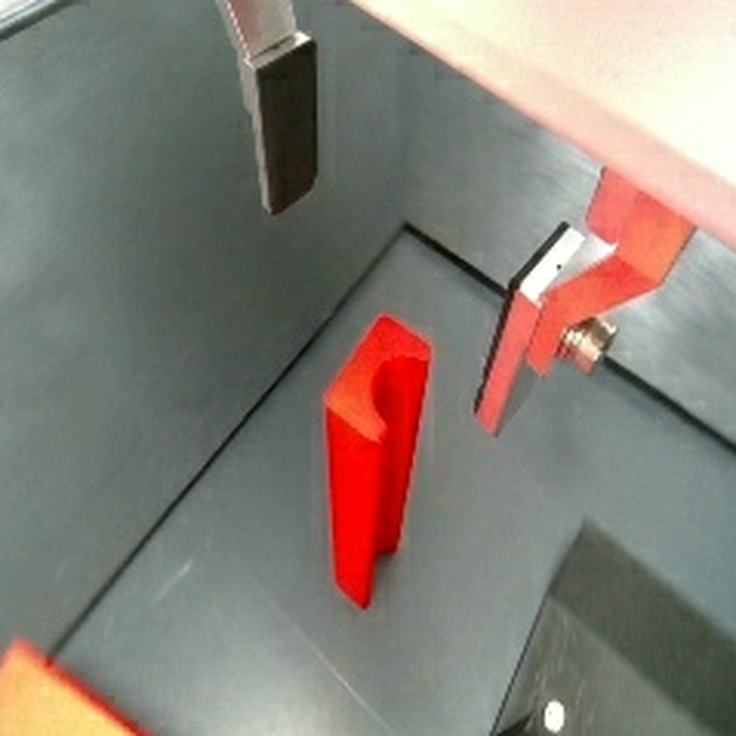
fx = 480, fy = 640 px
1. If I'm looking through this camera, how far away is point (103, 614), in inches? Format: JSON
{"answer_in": 10.8}
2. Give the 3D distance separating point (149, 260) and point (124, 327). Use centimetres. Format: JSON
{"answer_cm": 3.5}
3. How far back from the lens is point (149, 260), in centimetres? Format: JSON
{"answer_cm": 29.1}
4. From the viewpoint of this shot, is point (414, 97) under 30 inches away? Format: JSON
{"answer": true}
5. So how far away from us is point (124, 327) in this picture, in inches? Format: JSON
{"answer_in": 11.1}
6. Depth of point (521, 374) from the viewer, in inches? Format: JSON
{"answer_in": 4.9}
